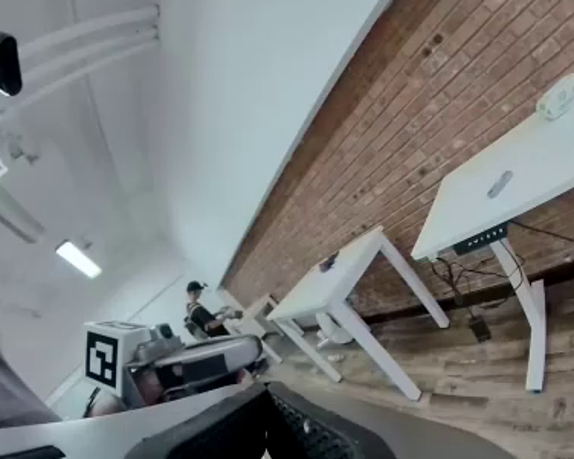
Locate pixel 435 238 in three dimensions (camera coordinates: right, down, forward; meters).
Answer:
(0.398, 0.013, 0.574)

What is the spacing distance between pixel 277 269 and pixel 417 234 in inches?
64.11

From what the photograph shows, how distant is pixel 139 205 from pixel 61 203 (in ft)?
4.392

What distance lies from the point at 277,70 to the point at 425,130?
0.725m

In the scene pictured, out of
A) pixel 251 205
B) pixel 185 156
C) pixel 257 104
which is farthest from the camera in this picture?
pixel 185 156

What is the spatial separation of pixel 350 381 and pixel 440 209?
4.495 ft

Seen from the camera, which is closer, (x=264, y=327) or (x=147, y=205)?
(x=264, y=327)

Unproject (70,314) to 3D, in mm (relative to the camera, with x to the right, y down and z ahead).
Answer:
(-4311, 1545, 3247)

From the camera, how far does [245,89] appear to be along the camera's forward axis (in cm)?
124.8

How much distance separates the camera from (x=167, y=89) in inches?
66.45

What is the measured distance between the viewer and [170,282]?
4.299 m

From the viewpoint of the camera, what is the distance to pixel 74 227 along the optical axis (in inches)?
105.50

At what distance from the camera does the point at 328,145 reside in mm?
1285

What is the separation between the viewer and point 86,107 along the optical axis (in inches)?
66.67

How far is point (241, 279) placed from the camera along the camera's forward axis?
356.5 cm

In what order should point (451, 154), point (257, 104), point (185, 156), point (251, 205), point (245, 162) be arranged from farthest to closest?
1. point (185, 156)
2. point (251, 205)
3. point (245, 162)
4. point (257, 104)
5. point (451, 154)

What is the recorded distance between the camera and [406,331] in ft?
4.748

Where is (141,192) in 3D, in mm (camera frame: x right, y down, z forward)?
(-2291, -656, 3292)

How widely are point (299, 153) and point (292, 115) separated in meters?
0.315

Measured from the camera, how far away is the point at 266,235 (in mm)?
2283

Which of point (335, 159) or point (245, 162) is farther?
point (245, 162)

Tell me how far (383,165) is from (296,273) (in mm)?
1446

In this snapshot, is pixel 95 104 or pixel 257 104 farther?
pixel 95 104
